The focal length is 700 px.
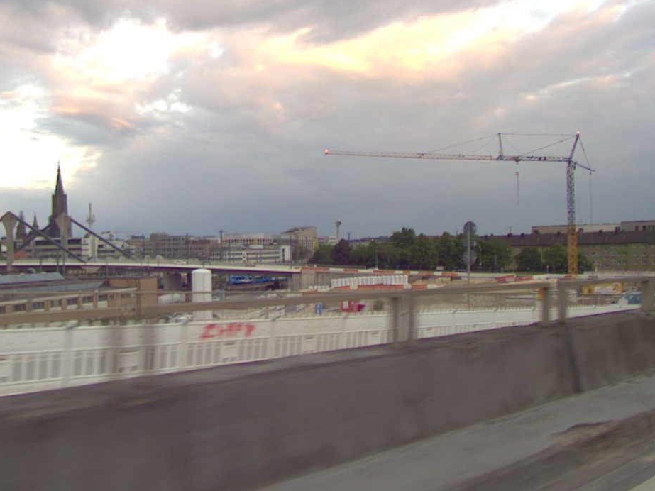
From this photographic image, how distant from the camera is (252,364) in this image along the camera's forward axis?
42.0ft

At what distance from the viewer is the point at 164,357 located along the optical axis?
36.7 ft

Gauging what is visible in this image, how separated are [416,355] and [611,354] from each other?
358 inches

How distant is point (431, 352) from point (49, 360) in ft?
34.8

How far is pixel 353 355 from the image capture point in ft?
49.8

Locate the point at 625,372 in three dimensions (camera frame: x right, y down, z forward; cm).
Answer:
(290, 122, 757)

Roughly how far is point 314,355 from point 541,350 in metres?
8.15

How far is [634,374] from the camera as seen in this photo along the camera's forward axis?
771 centimetres

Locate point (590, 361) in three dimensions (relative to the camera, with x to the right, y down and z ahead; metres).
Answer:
(2.38, 1.03, 7.01)

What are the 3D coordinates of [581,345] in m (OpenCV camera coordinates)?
(2.30, 0.89, 6.98)

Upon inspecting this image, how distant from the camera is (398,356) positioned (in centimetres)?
1649

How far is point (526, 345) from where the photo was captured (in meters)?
6.22

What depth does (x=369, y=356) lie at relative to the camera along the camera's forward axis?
15688mm

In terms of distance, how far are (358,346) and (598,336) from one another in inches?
328

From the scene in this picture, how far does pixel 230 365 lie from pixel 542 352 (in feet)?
23.1

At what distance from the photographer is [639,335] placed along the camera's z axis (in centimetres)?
800

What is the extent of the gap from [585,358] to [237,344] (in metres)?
6.79

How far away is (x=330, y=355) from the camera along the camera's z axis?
14.5m
